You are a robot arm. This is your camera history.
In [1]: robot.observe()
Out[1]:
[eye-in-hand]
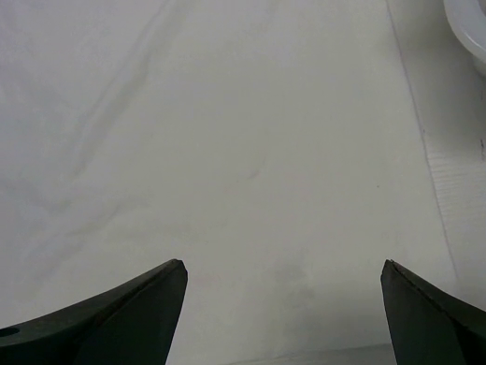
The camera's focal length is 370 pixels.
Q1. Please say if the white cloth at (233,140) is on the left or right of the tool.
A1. left

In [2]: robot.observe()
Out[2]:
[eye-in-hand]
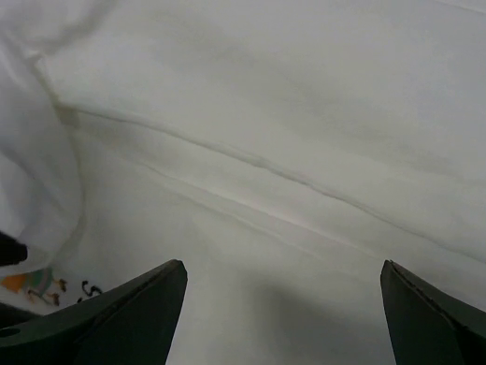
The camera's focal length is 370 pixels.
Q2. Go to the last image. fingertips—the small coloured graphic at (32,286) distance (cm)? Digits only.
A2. 24.7

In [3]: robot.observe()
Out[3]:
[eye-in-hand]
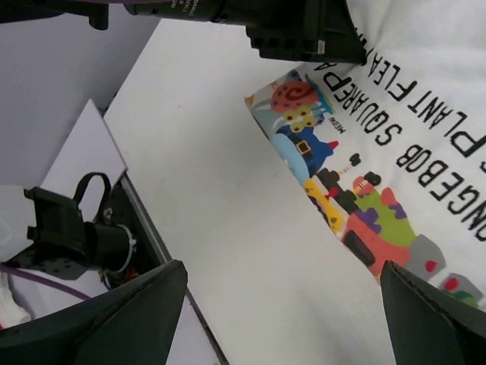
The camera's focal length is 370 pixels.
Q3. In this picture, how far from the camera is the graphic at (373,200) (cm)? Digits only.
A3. 31.8

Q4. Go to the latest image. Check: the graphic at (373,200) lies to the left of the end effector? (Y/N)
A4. N.

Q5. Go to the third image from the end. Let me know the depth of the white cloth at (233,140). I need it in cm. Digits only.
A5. 29.1

